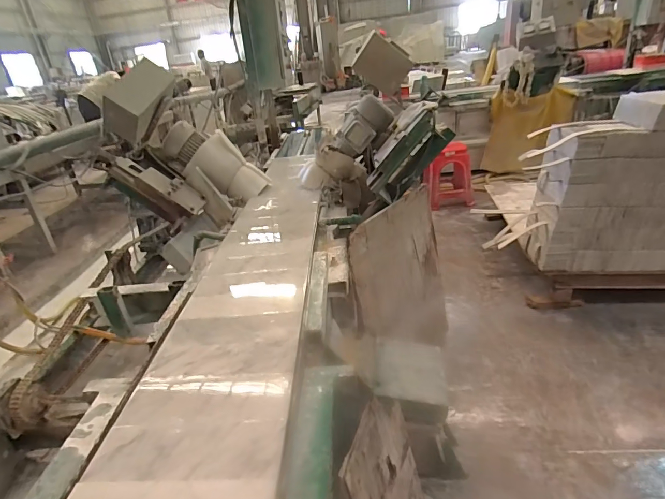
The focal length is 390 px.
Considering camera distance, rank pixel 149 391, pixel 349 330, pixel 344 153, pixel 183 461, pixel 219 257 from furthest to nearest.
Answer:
pixel 344 153 → pixel 349 330 → pixel 219 257 → pixel 149 391 → pixel 183 461

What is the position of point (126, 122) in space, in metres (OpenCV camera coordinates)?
(-0.704, -0.433, 1.334)

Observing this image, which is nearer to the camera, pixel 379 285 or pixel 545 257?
pixel 379 285

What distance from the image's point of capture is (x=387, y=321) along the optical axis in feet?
4.874

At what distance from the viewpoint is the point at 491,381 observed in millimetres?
1561

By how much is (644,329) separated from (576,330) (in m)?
0.257

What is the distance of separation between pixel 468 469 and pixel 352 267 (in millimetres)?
785

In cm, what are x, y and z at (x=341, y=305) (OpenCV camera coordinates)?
(2.8, 18.6, 132.6)

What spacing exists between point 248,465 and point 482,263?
2004 mm

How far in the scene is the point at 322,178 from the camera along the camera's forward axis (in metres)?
1.592

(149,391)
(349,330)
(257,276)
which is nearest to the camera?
(149,391)

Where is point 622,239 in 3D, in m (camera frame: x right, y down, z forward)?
(1.221, -0.041, 1.682)

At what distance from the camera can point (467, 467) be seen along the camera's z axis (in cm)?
134.0

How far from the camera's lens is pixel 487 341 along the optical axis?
1750 mm

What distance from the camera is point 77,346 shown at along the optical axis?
189.3 centimetres

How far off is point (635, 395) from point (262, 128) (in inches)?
80.76

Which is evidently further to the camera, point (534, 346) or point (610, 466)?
point (534, 346)

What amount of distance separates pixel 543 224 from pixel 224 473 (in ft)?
5.549

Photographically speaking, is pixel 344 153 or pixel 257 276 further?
pixel 344 153

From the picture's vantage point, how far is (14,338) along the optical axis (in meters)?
2.008

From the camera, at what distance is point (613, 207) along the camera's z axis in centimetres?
161.8

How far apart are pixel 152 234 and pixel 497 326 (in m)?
1.982

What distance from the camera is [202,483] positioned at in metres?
0.569
